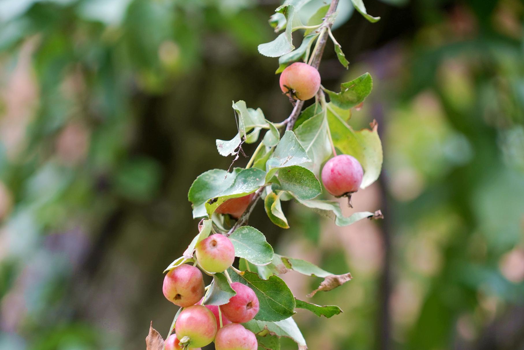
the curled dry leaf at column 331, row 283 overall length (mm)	29
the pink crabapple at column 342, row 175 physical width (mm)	26
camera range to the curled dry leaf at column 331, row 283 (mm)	477
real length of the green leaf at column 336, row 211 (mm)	54
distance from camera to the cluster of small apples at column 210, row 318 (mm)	453
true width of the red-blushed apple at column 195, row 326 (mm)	25
